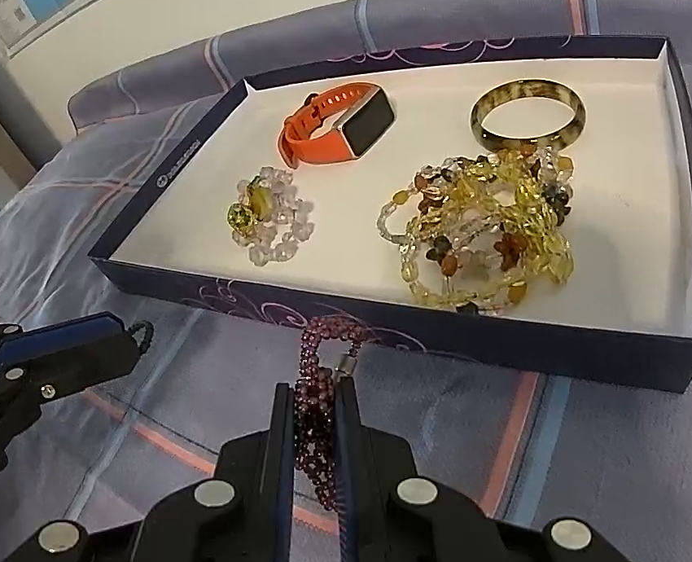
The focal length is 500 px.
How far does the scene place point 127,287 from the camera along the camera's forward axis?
0.272m

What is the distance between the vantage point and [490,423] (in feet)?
0.511

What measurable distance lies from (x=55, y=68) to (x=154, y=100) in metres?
0.250

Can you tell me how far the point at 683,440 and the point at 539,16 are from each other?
0.279 meters

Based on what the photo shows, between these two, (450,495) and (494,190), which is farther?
(494,190)

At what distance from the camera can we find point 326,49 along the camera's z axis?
38.2cm

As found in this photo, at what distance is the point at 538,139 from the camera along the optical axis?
217mm

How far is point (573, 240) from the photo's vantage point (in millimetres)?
188

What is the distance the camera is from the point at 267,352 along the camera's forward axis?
0.694 ft

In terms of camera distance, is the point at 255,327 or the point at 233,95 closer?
the point at 255,327

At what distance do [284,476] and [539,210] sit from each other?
0.474 ft

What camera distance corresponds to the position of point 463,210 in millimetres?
204

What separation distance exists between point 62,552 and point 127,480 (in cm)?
15.0

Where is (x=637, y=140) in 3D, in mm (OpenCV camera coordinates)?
(143, -67, 206)

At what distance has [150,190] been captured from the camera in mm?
299

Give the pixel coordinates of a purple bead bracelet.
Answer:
(321, 370)

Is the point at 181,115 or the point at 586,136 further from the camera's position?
the point at 181,115

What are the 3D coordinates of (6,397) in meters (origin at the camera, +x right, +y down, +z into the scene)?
(-0.110, 0.039, 0.132)
